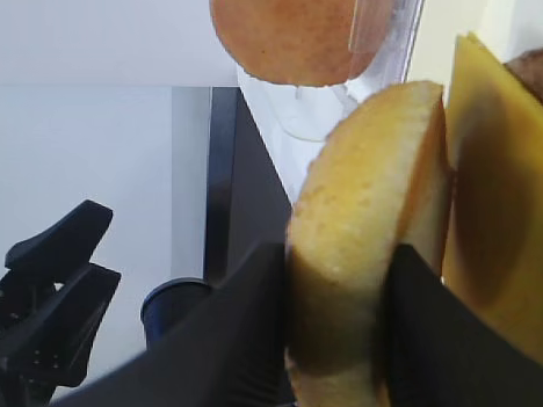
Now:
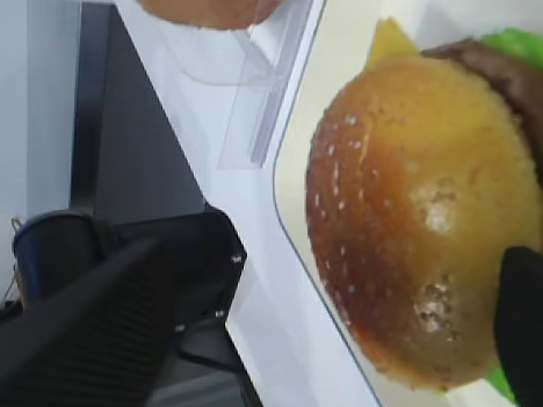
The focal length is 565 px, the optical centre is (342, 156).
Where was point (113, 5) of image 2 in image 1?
[238, 88]
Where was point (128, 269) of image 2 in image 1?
on the gripper
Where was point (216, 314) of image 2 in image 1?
hidden
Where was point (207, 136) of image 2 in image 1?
hidden
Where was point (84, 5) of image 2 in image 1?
[213, 90]
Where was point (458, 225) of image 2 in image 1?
moved
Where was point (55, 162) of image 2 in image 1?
[191, 239]
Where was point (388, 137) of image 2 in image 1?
moved
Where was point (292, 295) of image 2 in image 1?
hidden
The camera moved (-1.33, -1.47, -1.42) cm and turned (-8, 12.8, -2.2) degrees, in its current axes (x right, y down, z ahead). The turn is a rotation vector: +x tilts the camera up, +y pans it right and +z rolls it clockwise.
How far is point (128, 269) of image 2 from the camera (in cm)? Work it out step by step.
Same point in image 1: it moves with the camera, so can't triangulate
Depth ≈ 10.0 cm
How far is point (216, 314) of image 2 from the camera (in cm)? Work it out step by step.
Same point in image 1: hidden, so can't triangulate
Depth ≈ 48.5 cm
